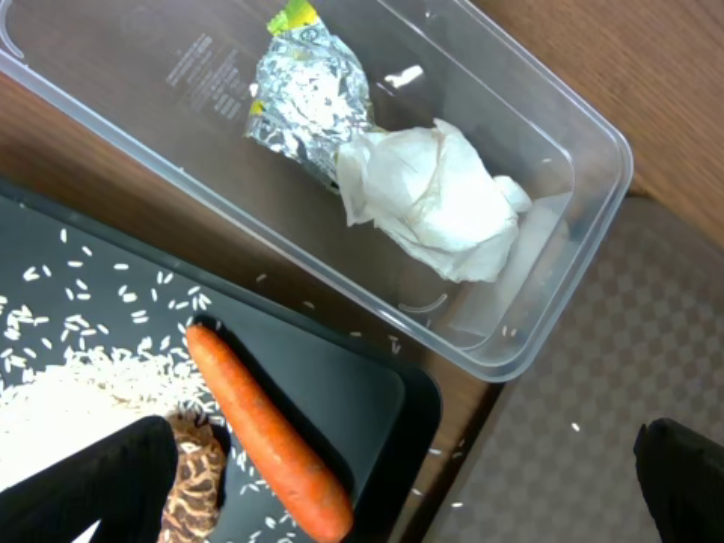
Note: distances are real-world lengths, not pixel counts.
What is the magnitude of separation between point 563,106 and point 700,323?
220 millimetres

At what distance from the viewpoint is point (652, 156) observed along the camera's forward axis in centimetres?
33.3

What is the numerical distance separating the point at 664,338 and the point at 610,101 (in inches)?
6.77

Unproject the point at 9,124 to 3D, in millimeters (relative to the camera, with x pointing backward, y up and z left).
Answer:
(-267, 75, 179)

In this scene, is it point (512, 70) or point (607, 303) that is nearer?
point (512, 70)

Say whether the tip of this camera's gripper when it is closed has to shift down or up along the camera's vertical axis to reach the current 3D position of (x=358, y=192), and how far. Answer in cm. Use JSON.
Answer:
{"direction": "up", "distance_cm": 7.5}

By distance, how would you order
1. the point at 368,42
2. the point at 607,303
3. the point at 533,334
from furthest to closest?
the point at 607,303 > the point at 368,42 > the point at 533,334

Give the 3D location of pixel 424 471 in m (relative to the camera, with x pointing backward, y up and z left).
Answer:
(-0.298, -0.123, -0.039)

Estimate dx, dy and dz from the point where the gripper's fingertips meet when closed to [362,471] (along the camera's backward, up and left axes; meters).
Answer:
(-0.195, -0.084, 0.008)

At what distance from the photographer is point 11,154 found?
26.7cm

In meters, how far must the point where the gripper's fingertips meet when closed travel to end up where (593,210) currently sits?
0.176

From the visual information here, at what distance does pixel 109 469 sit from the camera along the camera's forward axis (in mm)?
79

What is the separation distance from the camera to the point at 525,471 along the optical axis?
12.01 inches

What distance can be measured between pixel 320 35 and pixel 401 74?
0.061 metres

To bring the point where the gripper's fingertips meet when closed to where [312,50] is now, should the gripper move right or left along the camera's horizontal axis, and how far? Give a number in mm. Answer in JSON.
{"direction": "left", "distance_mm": 32}

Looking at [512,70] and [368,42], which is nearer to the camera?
[512,70]

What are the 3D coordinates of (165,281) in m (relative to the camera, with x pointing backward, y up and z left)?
(-0.272, -0.005, 0.104)

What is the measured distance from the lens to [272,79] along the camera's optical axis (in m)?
0.255

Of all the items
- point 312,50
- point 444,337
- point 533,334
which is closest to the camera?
point 533,334

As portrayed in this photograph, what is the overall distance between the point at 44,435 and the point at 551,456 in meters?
0.288

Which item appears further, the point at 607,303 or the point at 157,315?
the point at 607,303

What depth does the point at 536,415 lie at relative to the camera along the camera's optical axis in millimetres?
308

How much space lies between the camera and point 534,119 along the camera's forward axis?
0.240 meters

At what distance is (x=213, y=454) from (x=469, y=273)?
16.9 centimetres

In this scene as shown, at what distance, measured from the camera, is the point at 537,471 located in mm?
307

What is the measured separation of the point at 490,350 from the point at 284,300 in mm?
124

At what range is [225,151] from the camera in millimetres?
281
